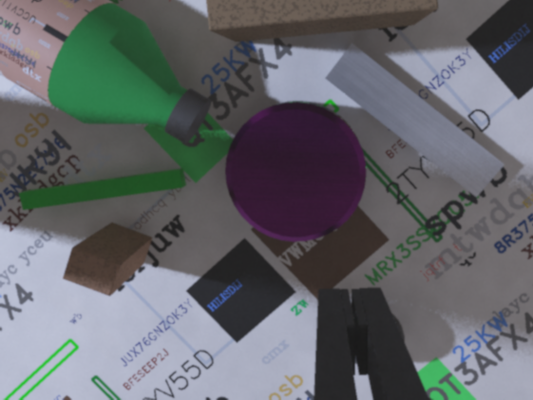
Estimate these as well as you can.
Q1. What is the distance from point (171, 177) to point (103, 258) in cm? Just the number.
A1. 7

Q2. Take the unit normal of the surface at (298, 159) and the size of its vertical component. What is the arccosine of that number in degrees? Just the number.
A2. 0

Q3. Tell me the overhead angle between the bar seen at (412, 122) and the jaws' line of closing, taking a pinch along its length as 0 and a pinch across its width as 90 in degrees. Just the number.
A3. 39

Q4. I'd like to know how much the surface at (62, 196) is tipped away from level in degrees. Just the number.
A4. 0

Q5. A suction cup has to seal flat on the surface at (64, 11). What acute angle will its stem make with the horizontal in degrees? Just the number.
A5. 55

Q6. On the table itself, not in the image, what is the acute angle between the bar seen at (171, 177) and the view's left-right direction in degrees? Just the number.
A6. 9

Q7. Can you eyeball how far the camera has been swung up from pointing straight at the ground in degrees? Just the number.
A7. 14

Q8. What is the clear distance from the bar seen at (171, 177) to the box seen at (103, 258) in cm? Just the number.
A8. 2

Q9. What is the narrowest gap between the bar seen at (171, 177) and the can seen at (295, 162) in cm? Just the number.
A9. 3

